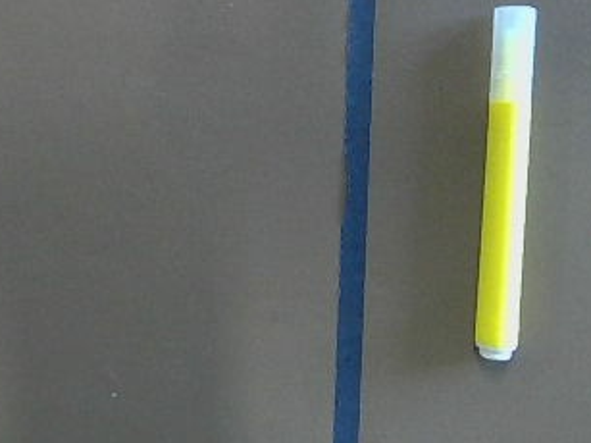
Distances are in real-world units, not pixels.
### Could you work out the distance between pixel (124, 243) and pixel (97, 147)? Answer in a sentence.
The segment joining pixel (124, 243) and pixel (97, 147) has a length of 0.040 metres.

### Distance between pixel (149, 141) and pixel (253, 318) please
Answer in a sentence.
Taking depth into account, pixel (149, 141) and pixel (253, 318) are 0.081 metres apart.

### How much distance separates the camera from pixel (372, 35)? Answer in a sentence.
From the viewpoint of this photo, pixel (372, 35) is 0.341 metres away.

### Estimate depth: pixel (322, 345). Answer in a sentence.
Pixel (322, 345) appears at a camera distance of 0.354 metres.

